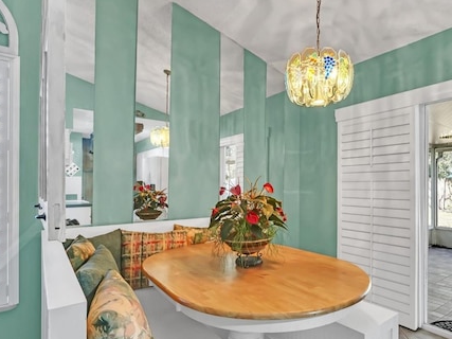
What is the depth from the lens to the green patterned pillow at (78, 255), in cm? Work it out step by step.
Edges: (69, 261), (91, 241)
True size across the line of sight: about 13.2 cm
Apparent size = sqrt((91 - 69)^2 + (261 - 241)^2) = 30 px
Focal length: about 310 px
Depth = focal length * true size / apparent size = 310 * 13.2 / 30 = 136.4 cm
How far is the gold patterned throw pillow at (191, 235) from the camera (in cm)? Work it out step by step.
Edges: (173, 230), (209, 234)
True size across the line of sight: about 29.3 cm
Apparent size = sqrt((209 - 173)^2 + (234 - 230)^2) = 36 px
Depth = focal length * true size / apparent size = 310 * 29.3 / 36 = 252.3 cm
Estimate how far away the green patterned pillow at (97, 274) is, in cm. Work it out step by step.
Edges: (102, 244), (87, 308)
True size across the line of sight: about 23.3 cm
Apparent size = sqrt((102 - 87)^2 + (308 - 244)^2) = 66 px
Depth = focal length * true size / apparent size = 310 * 23.3 / 66 = 109.4 cm
